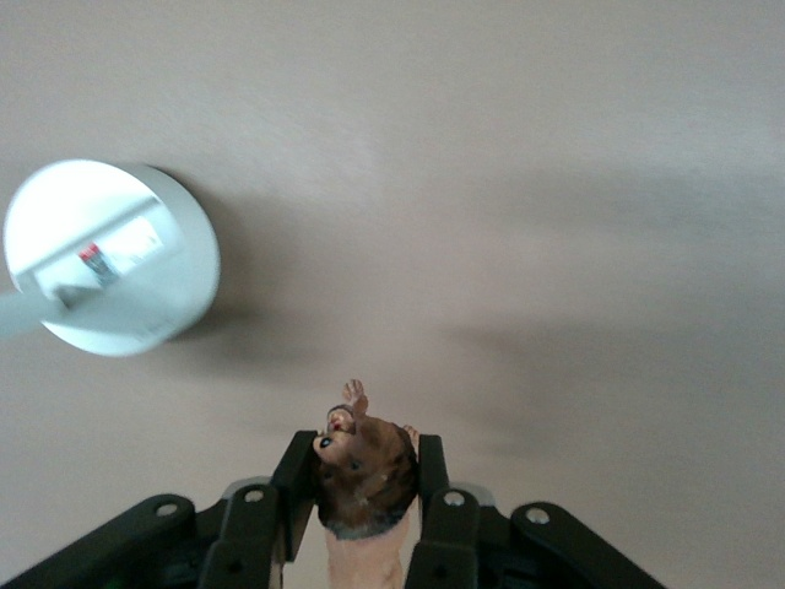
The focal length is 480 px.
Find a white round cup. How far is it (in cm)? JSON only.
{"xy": [111, 259], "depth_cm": 27.8}
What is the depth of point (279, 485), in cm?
12.6
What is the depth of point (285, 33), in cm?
26.9
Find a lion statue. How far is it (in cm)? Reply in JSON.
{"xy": [362, 465], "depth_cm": 12.8}
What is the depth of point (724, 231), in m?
0.268
